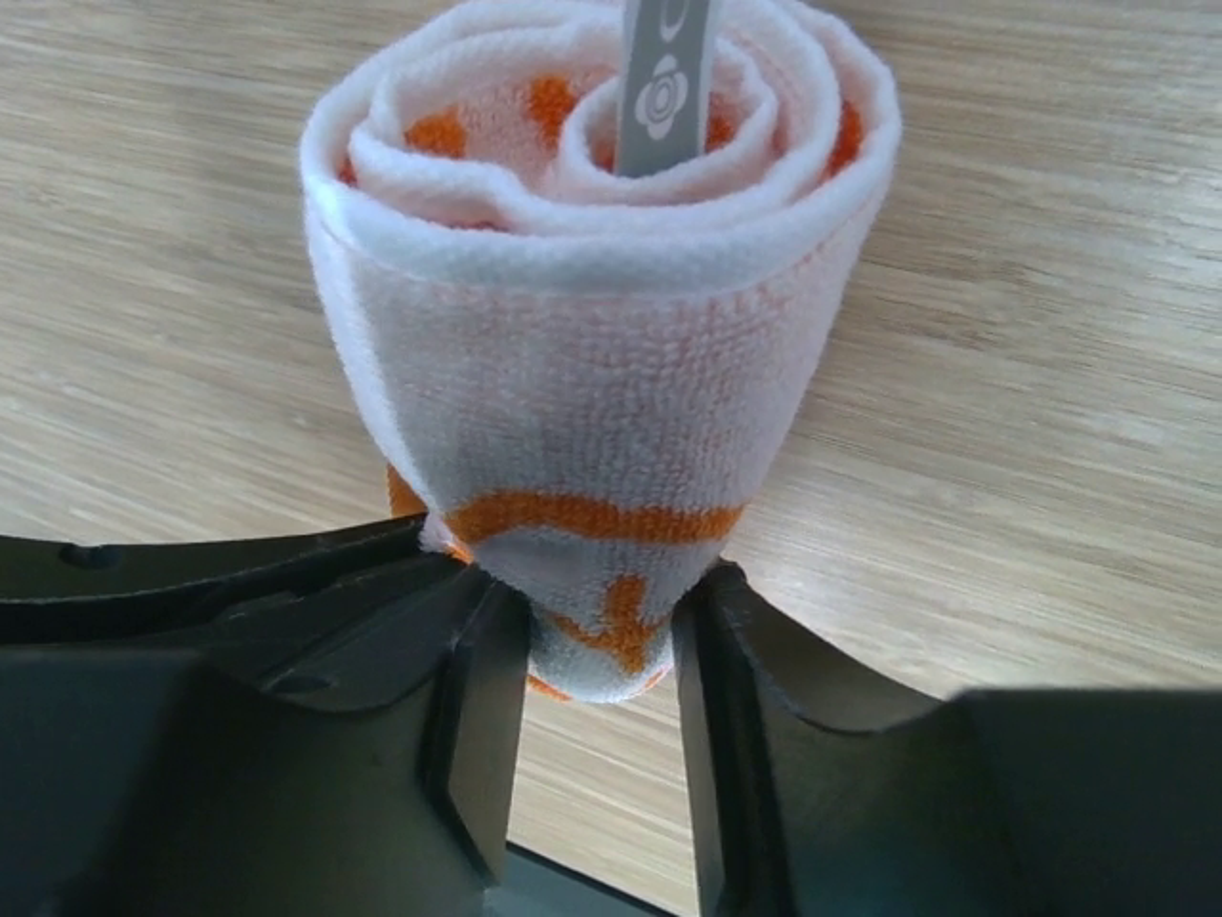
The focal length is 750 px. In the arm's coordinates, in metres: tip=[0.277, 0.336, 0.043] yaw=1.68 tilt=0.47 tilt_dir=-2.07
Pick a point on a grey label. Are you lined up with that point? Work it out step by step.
Grey label: pixel (667, 79)
Where the gripper would land: (599, 547)
Error right in the image: about 0.016 m
Error up in the image: about 0.088 m
Image right, in the arm's axes = (cos(yaw), sin(yaw)) = (cos(1.68), sin(1.68)) = (-0.109, 0.994)
Image up, in the arm's axes = (-sin(yaw), cos(yaw)) = (-0.994, -0.109)
Move = error right * image right + error up * image up = 0.016 * (-0.109, 0.994) + 0.088 * (-0.994, -0.109) = (-0.089, 0.006) m
Goal = tip + move = (0.277, 0.336) + (-0.089, 0.006) = (0.188, 0.342) m
Distance to move = sqrt((-0.089)^2 + 0.006^2) = 0.089 m
Lined up (within 0.02 m)? 0.089 >= 0.02, so no
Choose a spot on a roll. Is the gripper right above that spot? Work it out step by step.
Roll: pixel (594, 344)
Where the gripper would land: (599, 547)
Error right in the image: about 0.018 m
Error up in the image: about 0.067 m
Image right, in the arm's axes = (cos(yaw), sin(yaw)) = (cos(1.68), sin(1.68)) = (-0.109, 0.994)
Image up, in the arm's axes = (-sin(yaw), cos(yaw)) = (-0.994, -0.109)
Move = error right * image right + error up * image up = 0.018 * (-0.109, 0.994) + 0.067 * (-0.994, -0.109) = (-0.069, 0.011) m
Goal = tip + move = (0.277, 0.336) + (-0.069, 0.011) = (0.208, 0.347) m
Distance to move = sqrt((-0.069)^2 + 0.011^2) = 0.070 m
Lined up (within 0.02 m)? 0.070 >= 0.02, so no
